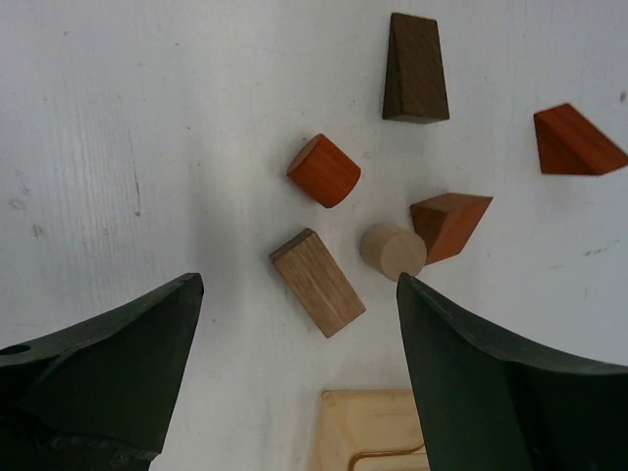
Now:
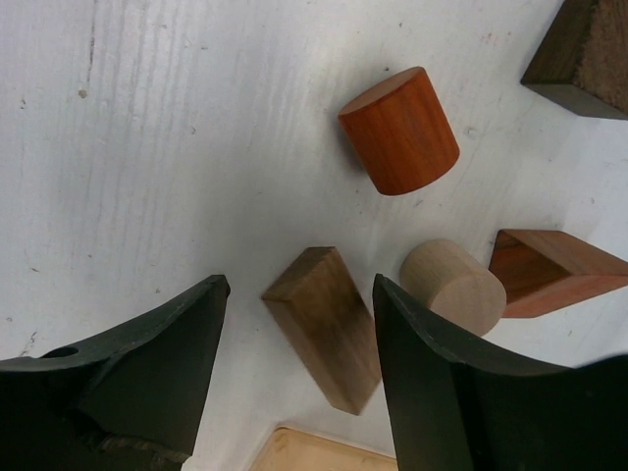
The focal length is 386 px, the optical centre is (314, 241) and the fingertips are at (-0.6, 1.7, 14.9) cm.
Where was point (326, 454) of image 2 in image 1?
[365, 401]
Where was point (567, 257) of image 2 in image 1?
[447, 205]
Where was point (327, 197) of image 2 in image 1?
[298, 223]
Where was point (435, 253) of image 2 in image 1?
[374, 232]
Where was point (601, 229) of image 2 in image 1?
[473, 182]
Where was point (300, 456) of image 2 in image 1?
[348, 408]
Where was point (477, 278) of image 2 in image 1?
[400, 235]
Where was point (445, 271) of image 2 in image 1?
[381, 238]
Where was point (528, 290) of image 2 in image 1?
[436, 234]
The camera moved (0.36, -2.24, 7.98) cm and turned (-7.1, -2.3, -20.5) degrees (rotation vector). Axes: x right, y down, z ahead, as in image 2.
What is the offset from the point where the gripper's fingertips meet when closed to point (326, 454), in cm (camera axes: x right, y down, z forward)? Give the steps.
Same point in image 1: (365, 401)
Lens distortion: small
Without the rotation = (365, 401) rotated by (7.1, 2.3, 20.5) degrees = (329, 359)
Shift in y = 359 - 454 = -95 px
Pixels from centre = 359 - 241 = 118 px
Depth = (focal length * move down - pixels from centre * move ahead) / shift = (386 * (-2.24) - 118 * 7.98) / (-95) = (-864.64 - 941.64) / (-95) = -1806.28 / (-95) = 19.0 cm
Right of the camera ≈ 0.6 cm
Down from the camera ≈ 10.6 cm
Offset = (right, down, depth) - fingertips = (0.6, 10.6, 19.0) - (-0.6, 1.7, 14.9) = (1.2, 8.9, 4.1) cm
Between the fingers? no
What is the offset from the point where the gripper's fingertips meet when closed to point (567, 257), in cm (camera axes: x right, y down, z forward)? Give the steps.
Same point in image 1: (447, 205)
Lens distortion: small
Without the rotation = (447, 205) rotated by (7.1, 2.3, 20.5) degrees = (479, 210)
Shift in x = 479 - 567 = -88 px
Pixels from centre = 479 - 314 = 165 px
Depth = (focal length * move right - pixels from centre * move ahead) / shift = (386 * 0.36 - 165 * 7.98) / (-88) = (138.96 - 1316.7) / (-88) = -1177.74 / (-88) = 13.4 cm
Right of the camera = (x - centre x) * depth / focal length = (567 - 314) * 13.4 / 386 = 8.8 cm
Down from the camera = (y - centre y) * depth / focal length = (257 - 241) * 13.4 / 386 = 0.6 cm
Offset = (right, down, depth) - fingertips = (8.8, 0.6, 13.4) - (-0.6, 1.7, 14.9) = (9.4, -1.1, -1.5) cm
Between the fingers? no
